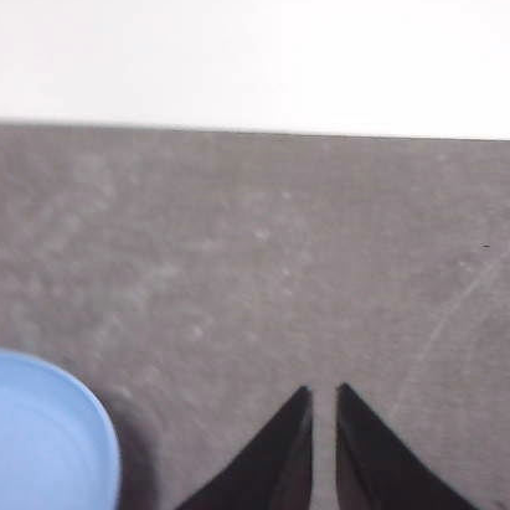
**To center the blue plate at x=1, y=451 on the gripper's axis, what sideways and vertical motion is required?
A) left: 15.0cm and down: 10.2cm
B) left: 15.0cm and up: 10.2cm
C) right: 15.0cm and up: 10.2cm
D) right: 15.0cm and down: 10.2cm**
A)

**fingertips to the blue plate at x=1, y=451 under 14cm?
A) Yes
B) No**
B)

